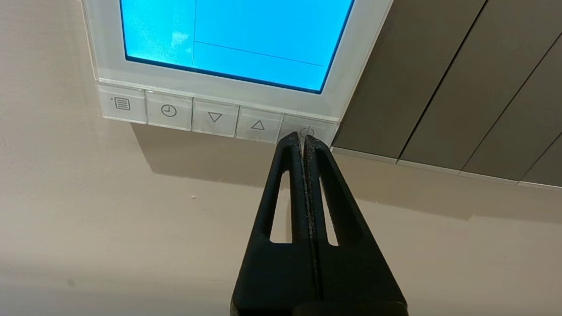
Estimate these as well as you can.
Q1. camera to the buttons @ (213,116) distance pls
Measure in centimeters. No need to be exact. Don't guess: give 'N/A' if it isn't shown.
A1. About 12 cm.

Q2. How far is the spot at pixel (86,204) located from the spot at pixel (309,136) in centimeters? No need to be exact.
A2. About 13 cm.

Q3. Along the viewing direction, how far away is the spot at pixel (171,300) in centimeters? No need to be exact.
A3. About 25 cm.

